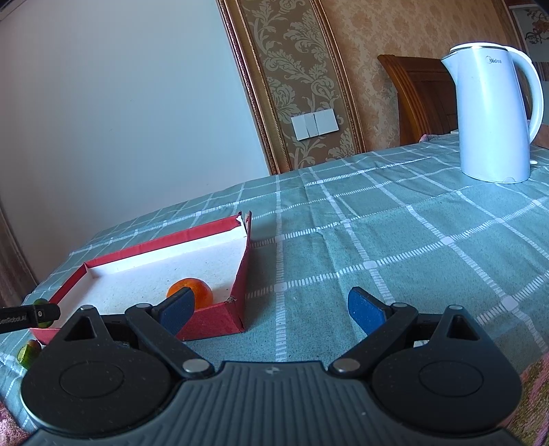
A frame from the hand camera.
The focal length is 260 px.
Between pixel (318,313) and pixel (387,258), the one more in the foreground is pixel (318,313).
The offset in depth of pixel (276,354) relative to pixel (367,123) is -82.1 centimeters.
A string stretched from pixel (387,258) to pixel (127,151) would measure 93.6 centimeters.
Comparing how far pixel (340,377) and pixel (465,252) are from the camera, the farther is pixel (465,252).
